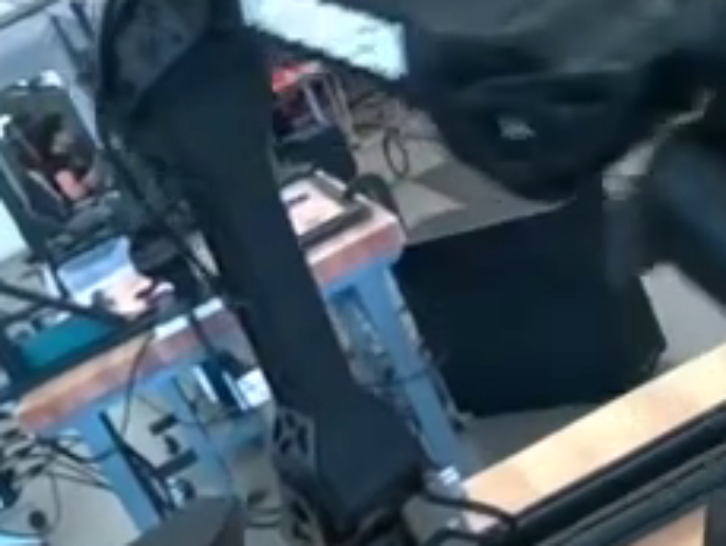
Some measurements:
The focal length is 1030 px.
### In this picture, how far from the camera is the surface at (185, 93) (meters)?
0.511 meters.

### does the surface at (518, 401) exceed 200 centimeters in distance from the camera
Yes.

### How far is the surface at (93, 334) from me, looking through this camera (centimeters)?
194.7 centimeters.

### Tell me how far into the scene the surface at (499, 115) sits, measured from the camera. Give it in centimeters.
33.0 centimeters.

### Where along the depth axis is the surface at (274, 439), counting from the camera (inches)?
24.3 inches.

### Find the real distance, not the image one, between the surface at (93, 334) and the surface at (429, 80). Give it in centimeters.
169.2 centimeters.

